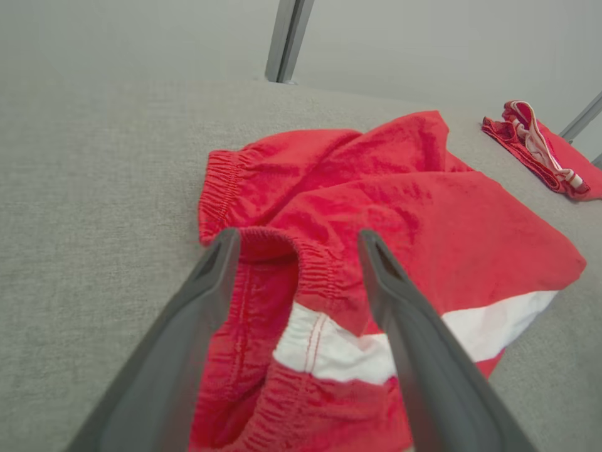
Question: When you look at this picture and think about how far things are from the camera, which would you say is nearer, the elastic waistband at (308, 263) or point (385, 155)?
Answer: the elastic waistband at (308, 263)

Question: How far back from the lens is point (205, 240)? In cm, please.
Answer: 16.4 cm

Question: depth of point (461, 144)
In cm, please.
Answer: 39.3 cm

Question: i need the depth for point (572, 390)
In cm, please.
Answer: 21.1 cm

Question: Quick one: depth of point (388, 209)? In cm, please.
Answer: 20.9 cm

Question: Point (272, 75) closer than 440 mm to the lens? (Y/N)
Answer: N

